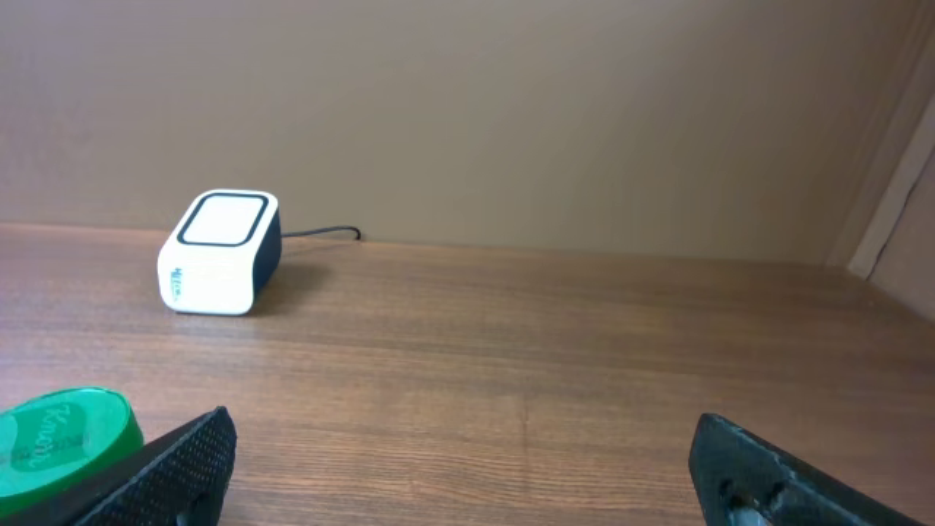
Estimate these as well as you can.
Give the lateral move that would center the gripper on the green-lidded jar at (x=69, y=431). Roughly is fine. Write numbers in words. Eighteen centimetres to the left.
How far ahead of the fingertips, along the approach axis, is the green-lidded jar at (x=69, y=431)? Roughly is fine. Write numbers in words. Nine centimetres.
